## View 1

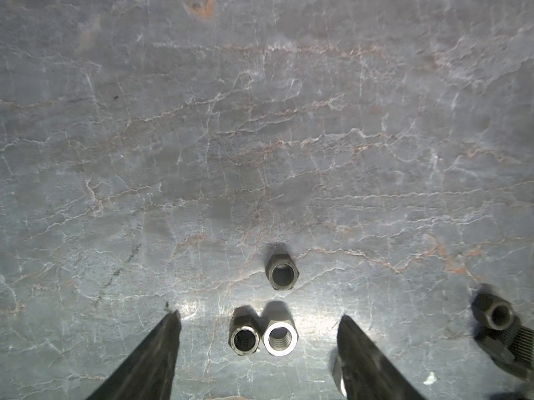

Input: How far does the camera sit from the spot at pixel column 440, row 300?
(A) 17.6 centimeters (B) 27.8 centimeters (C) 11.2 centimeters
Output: A
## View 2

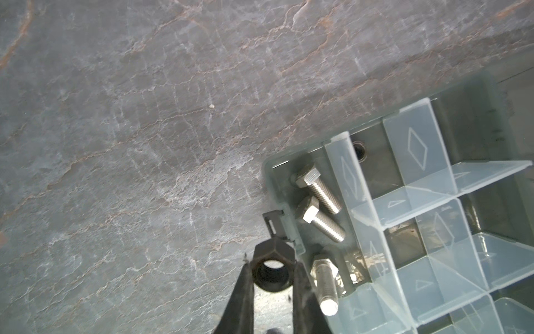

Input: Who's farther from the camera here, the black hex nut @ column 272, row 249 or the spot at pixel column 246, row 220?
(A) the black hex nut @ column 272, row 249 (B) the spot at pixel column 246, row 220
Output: B
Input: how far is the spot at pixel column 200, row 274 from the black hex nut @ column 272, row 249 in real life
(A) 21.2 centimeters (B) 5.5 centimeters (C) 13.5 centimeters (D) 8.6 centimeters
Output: C
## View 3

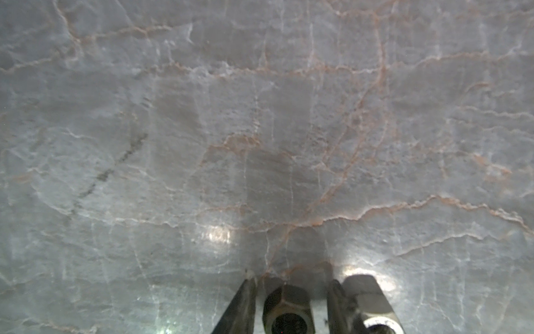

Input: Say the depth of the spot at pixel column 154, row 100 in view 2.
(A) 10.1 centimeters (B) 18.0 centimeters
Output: B
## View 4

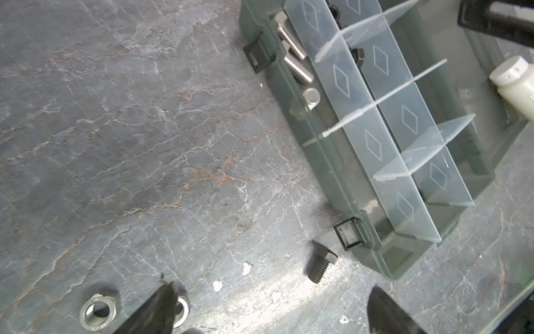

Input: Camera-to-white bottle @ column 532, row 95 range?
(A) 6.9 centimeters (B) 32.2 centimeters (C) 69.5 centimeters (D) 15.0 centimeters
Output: B
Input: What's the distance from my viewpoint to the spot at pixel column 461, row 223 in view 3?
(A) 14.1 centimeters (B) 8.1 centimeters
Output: B
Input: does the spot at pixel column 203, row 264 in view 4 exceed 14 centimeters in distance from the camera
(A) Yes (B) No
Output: A
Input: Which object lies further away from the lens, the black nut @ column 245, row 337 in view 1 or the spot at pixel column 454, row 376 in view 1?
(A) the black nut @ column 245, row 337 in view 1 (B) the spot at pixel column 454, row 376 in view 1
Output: B
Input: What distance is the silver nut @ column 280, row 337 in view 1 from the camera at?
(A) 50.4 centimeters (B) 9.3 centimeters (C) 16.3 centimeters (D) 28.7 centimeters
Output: C
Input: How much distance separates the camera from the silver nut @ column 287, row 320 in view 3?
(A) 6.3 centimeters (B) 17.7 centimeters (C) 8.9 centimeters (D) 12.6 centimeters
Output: C
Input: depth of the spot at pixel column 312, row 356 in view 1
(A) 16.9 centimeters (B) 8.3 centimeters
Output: A
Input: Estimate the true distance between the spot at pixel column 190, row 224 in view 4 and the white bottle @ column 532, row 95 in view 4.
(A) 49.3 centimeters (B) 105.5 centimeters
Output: A
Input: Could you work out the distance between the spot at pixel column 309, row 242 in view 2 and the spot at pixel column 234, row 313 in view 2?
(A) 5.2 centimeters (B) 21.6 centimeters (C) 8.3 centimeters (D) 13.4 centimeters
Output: D
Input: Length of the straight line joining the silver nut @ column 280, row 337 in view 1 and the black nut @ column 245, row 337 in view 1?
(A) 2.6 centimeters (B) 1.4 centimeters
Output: A
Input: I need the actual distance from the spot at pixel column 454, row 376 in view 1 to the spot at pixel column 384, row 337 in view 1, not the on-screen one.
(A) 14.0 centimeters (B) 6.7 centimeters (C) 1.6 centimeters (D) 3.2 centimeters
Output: B
